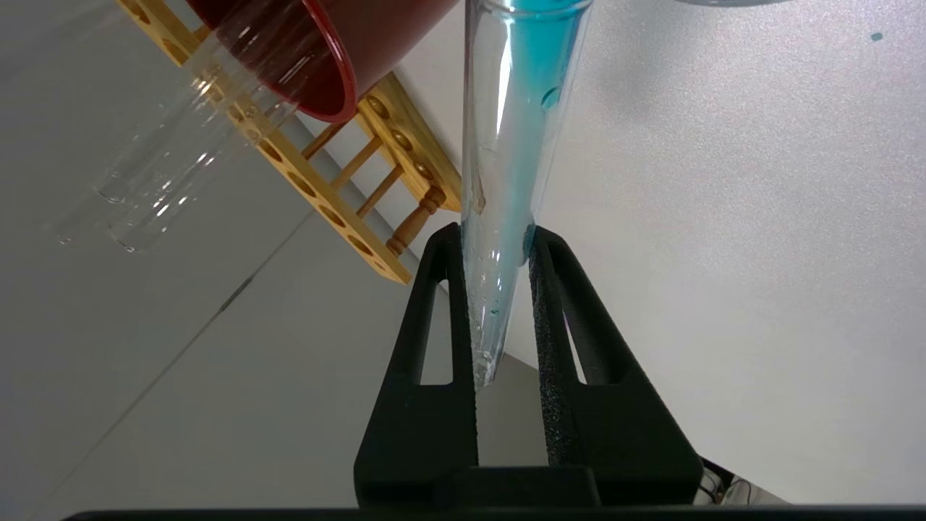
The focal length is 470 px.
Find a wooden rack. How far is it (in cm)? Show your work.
Position in the image: (403, 140)
Edges: (310, 202), (413, 102)
Size in pixels = √((413 − 310)² + (202 − 102)²) = 144 px
Physical size ≈ 9.3 cm
Depth = focal length × physical size / size in pixels = 470 × 9.3 / 144 = 30.4 cm
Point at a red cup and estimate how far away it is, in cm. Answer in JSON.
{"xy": [355, 35], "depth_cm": 12.5}
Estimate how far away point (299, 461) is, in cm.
58.3
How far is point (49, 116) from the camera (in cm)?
36.7
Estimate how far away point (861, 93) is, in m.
0.137
